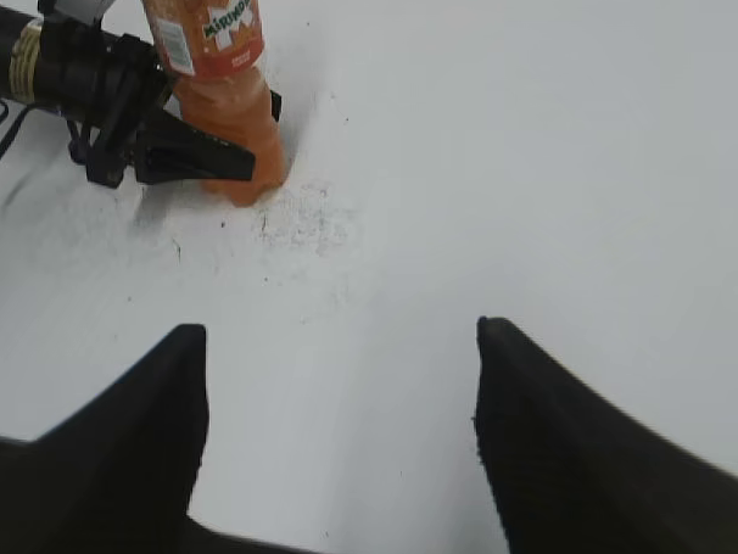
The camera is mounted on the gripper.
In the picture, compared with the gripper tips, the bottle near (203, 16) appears higher.
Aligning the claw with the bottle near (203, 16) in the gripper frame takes 6.5 centimetres to the left and 5.3 centimetres up.
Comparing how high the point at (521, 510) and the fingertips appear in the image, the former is lower.
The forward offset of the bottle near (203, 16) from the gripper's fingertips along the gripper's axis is 21.4 centimetres.
